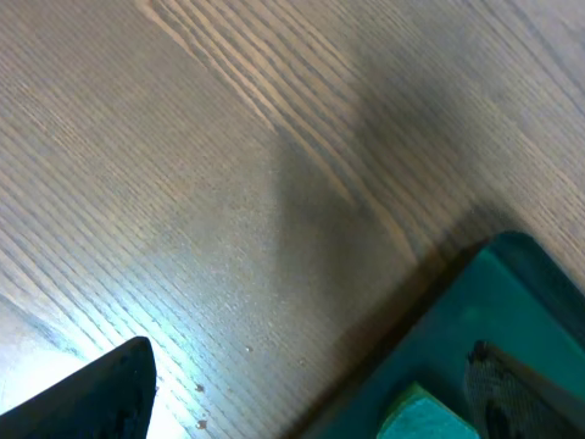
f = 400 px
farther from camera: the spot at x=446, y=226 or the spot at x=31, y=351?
the spot at x=446, y=226
